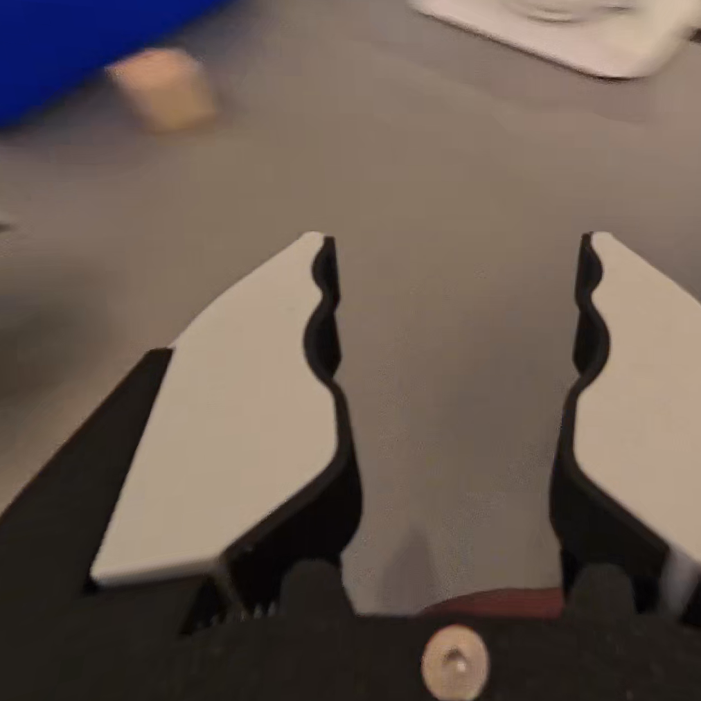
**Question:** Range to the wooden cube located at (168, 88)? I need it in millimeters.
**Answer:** 420 mm

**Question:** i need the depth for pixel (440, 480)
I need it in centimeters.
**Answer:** 26.8 cm

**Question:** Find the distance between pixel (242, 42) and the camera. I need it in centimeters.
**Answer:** 49.5 cm

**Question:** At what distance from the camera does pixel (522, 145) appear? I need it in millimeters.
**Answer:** 368 mm

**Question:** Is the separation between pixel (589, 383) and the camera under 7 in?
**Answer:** yes

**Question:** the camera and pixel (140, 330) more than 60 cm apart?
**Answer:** no

